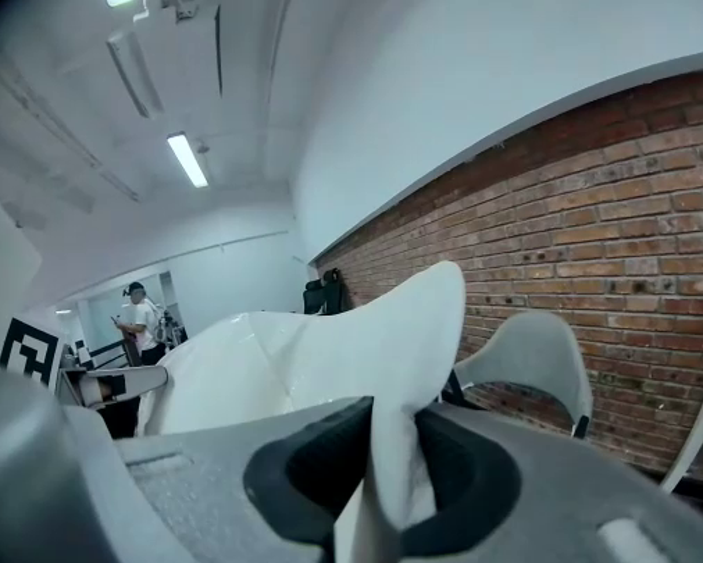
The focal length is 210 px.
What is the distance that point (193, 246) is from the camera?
3.44m

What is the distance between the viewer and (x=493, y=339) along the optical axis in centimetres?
65.6

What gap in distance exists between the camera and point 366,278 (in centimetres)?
205.5

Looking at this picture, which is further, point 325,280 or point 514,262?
point 325,280

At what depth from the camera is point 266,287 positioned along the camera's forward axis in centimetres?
387.1

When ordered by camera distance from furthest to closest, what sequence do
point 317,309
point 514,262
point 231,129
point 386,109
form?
point 317,309 > point 231,129 > point 386,109 > point 514,262

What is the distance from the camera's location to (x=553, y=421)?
0.57 metres

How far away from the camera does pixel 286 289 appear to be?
3987mm

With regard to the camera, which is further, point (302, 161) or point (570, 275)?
point (302, 161)

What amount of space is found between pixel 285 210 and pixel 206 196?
5.004 ft

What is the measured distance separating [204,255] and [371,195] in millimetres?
3532

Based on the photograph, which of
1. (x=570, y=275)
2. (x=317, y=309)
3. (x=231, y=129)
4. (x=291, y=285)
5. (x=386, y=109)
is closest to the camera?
(x=570, y=275)

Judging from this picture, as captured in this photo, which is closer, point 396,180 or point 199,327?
point 396,180

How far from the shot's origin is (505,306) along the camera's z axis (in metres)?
0.78

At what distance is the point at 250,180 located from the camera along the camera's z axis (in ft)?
11.85

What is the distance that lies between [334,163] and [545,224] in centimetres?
170.5

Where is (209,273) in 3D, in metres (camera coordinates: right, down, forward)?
(-2.590, -0.175, 3.540)

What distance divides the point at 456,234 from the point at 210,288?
4.05m

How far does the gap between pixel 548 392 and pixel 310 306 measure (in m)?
3.37

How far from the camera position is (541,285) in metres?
0.62

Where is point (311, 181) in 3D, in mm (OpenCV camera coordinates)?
(-505, -1231, 2495)

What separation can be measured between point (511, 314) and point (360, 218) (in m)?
1.21

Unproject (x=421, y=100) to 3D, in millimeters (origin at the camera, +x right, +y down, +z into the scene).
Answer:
(288, -826, 760)
